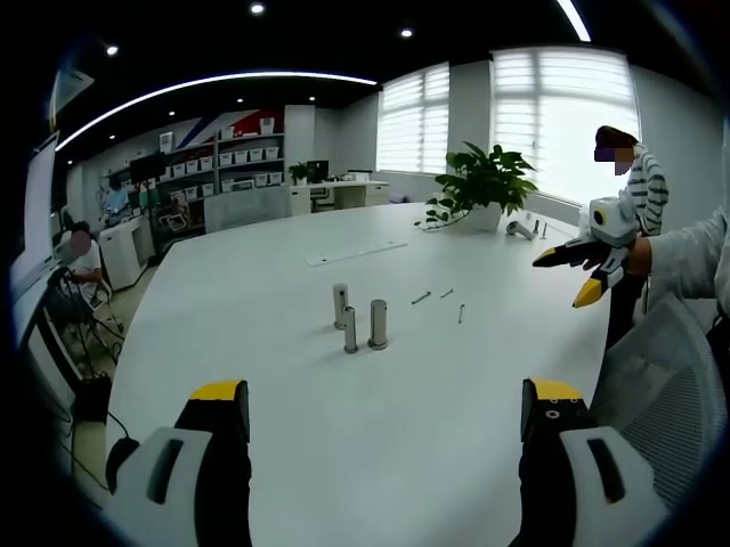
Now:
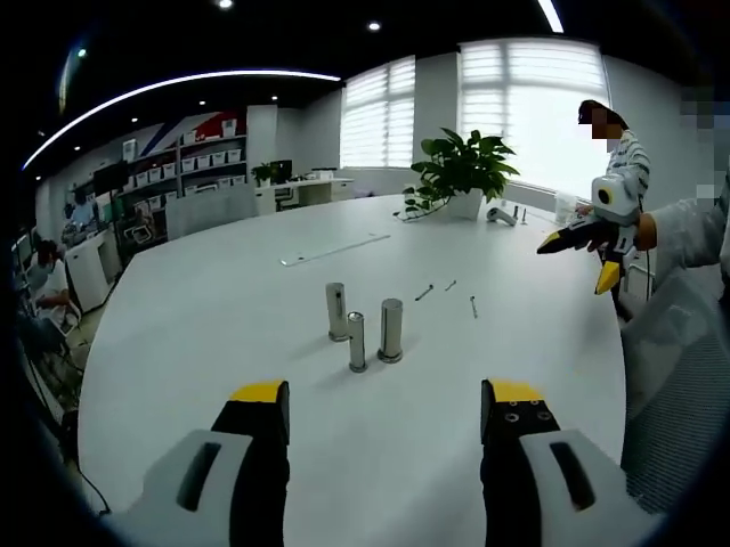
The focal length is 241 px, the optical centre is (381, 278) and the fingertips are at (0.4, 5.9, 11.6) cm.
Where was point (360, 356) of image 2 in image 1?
[352, 341]
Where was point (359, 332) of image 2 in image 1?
[351, 322]
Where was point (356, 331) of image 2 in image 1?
[348, 321]
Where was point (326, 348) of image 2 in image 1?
[330, 334]
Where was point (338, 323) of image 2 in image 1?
[341, 315]
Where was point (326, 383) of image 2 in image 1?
[322, 361]
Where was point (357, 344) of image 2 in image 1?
[350, 332]
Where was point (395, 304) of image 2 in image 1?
[381, 304]
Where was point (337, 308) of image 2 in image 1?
[340, 303]
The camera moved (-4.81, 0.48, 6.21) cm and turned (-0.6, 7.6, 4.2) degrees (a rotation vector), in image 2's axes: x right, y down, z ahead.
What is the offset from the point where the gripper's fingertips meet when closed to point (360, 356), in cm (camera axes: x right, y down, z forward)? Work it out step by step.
In image 1: (352, 341)
Lens distortion: small
Corrected for the turn = (352, 341) rotated by (0.6, -7.6, -4.2) degrees = (324, 343)
Shift in x = 324 - 360 = -36 px
Pixels from centre = 324 - 381 = -57 px
Depth = (focal length * move right - pixels from centre * move ahead) / shift = (241 * (-4.81) - (-57) * 6.21) / (-36) = (-1159.21 - (-353.97)) / (-36) = -805.24 / (-36) = 22.4 cm
Right of the camera ~ -2.1 cm
Down from the camera ~ 7.5 cm
Offset = (right, down, depth) - fingertips = (-2.1, 7.5, 22.4) - (0.4, 5.9, 11.6) = (-2.5, 1.6, 10.8) cm
Is that point where the fingertips would close? no
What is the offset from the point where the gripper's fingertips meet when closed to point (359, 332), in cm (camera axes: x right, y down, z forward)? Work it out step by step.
In image 1: (351, 322)
Lens distortion: small
Corrected for the turn = (351, 322) rotated by (0.6, -7.6, -4.2) degrees = (321, 324)
Shift in x = 321 - 359 = -38 px
Pixels from centre = 321 - 381 = -60 px
Depth = (focal length * move right - pixels from centre * move ahead) / shift = (241 * (-4.81) - (-60) * 6.21) / (-38) = (-1159.21 - (-372.6)) / (-38) = -786.61 / (-38) = 20.7 cm
Right of the camera = (x - centre x) * depth / focal length = (359 - 381) * 20.7 / 241 = -1.9 cm
Down from the camera = (y - centre y) * depth / focal length = (332 - 278) * 20.7 / 241 = 4.6 cm
Offset = (right, down, depth) - fingertips = (-1.9, 4.6, 20.7) - (0.4, 5.9, 11.6) = (-2.3, -1.3, 9.1) cm
Is that point where the fingertips would close? no
